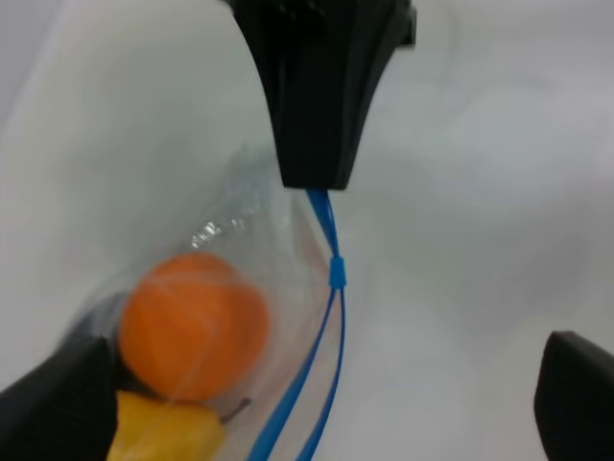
Any idea how wide the orange fruit is?
1. 7.8 cm 2. 11.8 cm
1
